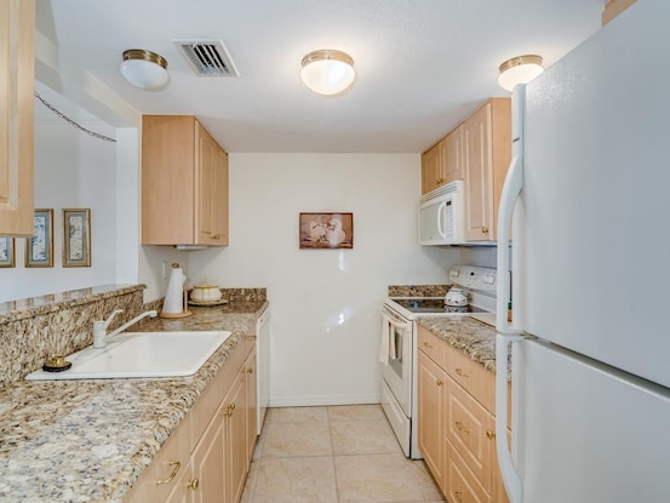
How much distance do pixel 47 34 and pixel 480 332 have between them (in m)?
2.32

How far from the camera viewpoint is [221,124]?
2318mm

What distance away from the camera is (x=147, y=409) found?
0.95 metres

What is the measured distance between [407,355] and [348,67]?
5.70ft

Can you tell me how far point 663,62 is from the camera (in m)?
0.52

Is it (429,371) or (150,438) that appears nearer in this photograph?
(150,438)

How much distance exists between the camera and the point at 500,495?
1.32 m

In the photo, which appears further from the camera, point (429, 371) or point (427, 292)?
point (427, 292)

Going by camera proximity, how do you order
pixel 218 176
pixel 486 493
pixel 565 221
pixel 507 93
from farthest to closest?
pixel 218 176, pixel 507 93, pixel 486 493, pixel 565 221

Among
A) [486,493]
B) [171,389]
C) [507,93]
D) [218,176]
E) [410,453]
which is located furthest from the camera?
[218,176]

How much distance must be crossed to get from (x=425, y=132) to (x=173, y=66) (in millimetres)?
1684

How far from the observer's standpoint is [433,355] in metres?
2.02

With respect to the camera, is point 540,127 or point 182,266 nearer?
point 540,127

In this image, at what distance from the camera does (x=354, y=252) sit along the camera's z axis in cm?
308

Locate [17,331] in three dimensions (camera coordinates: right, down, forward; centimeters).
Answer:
(-110, 28, 118)

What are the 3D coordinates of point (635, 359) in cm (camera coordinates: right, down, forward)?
(47, 17, 56)

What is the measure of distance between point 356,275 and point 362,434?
1.24 m

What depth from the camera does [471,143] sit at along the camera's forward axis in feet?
7.14

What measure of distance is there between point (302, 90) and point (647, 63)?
1.54 m

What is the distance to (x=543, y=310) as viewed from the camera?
2.56 feet

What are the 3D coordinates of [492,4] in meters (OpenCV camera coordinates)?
(0.54, -0.85, 1.22)

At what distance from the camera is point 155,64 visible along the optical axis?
1.47 m

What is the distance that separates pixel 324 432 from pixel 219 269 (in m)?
1.56
